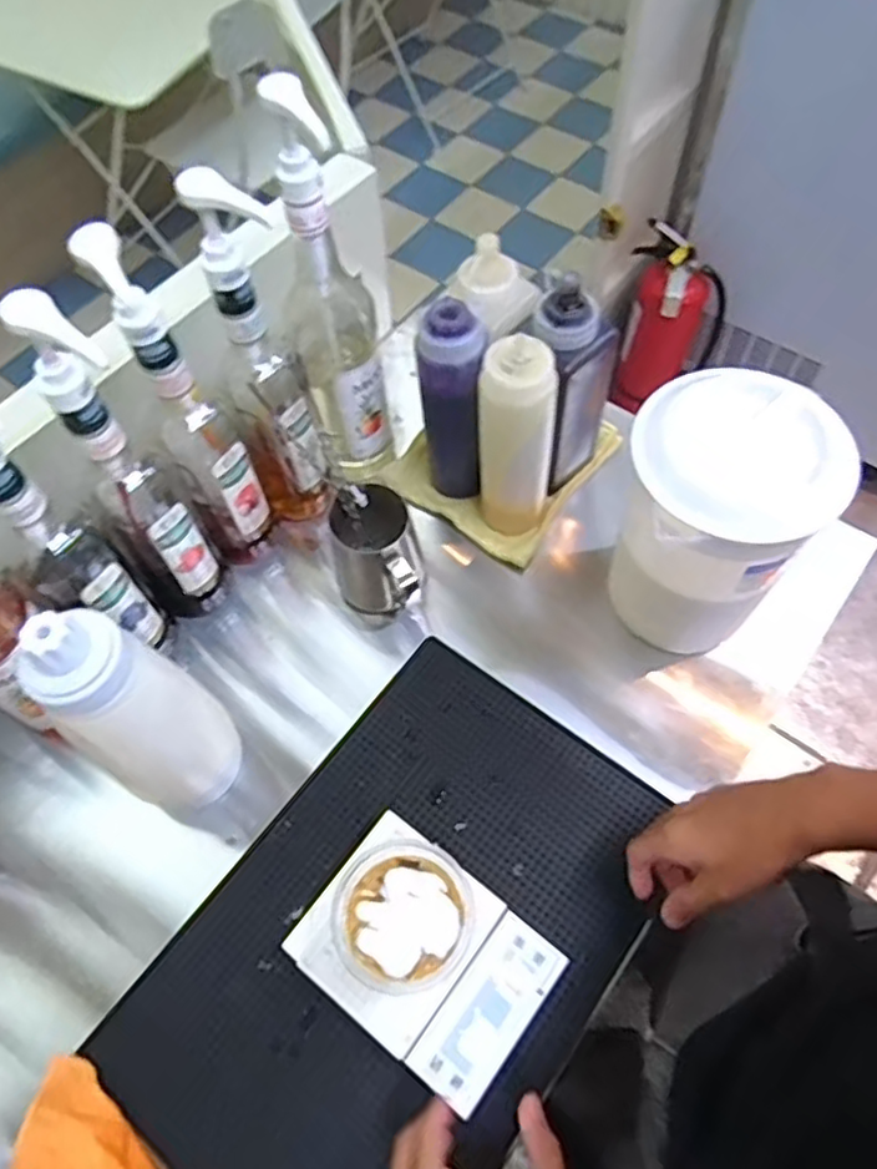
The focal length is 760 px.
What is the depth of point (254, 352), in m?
0.649
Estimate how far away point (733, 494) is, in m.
0.578
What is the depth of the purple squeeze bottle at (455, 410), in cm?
73.2
